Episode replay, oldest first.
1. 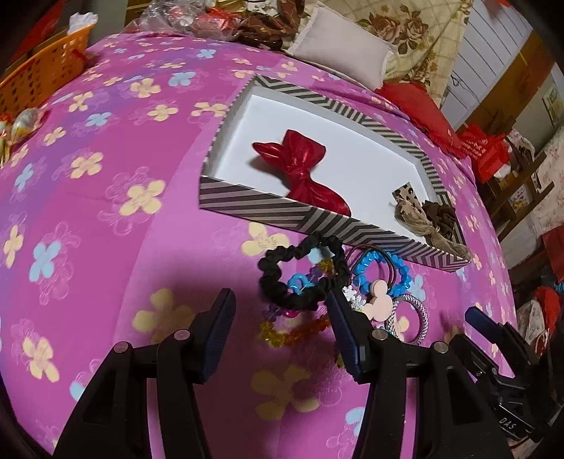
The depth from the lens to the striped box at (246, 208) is 6.0 in.
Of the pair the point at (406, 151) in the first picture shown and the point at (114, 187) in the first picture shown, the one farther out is the point at (406, 151) in the first picture shown.
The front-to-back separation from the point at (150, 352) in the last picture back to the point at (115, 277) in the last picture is 1.8 in.
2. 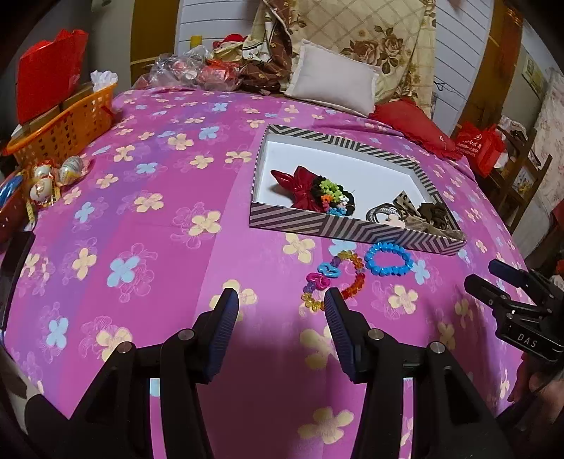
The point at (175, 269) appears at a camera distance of 7.5 in.
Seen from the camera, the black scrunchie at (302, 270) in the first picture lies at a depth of 6.4 in.
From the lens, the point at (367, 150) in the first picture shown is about 11.5 in away.
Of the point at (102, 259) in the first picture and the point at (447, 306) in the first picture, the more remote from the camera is the point at (447, 306) in the first picture.
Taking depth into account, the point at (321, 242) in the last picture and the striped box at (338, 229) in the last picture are 0.9 in apart.
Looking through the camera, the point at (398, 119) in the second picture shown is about 26.5 in away.
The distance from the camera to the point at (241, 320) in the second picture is 6.7 in.
